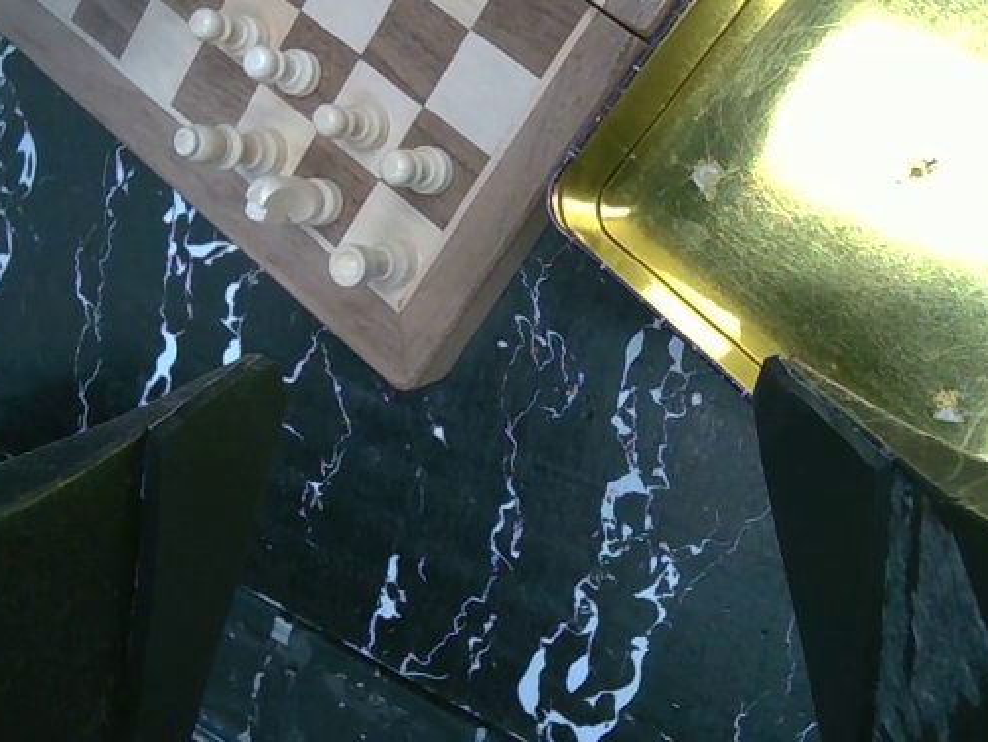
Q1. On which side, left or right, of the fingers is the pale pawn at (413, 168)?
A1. left

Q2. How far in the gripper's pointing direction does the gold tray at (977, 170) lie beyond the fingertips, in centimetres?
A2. approximately 10.2 centimetres

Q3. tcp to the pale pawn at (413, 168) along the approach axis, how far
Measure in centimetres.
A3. approximately 11.6 centimetres

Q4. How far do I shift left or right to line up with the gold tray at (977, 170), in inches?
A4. 5.2 inches to the right

